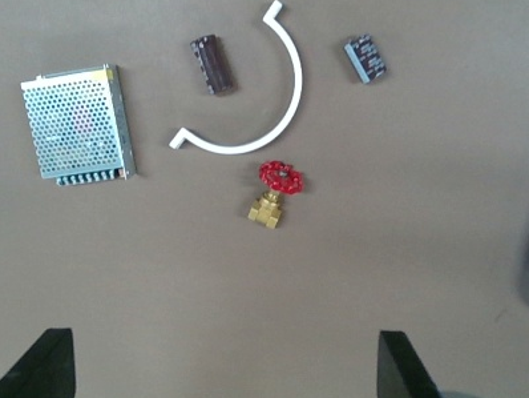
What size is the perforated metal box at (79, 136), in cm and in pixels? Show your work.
Physical size ~ 12.3 cm
Edge pixels: (68, 72), (88, 181)
Size in the image = sqrt((88 - 68)**2 + (181 - 72)**2) = 111 px
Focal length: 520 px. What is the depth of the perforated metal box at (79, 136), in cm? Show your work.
Depth = focal length * physical size / size in the image = 520 * 12.3 / 111 = 57.6 cm
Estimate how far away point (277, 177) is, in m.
0.570
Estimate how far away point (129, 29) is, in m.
0.583
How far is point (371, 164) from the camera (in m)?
0.592
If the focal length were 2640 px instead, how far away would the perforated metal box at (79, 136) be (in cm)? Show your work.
Depth = focal length * physical size / size in the image = 2640 * 12.3 / 111 = 292.5 cm
